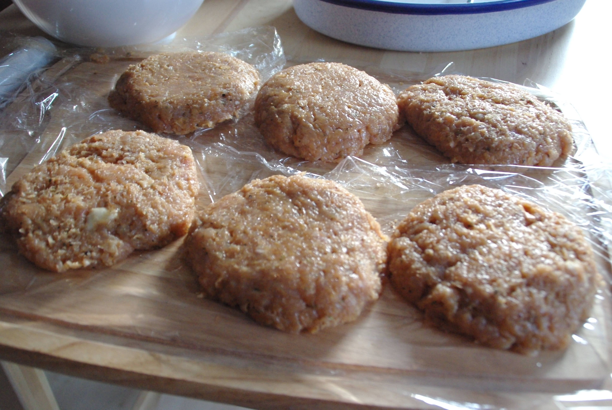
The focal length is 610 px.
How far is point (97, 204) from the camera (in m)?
0.300
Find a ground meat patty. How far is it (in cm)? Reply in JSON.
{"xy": [495, 268], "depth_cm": 27.1}
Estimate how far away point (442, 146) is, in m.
0.361
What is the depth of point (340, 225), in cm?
29.5
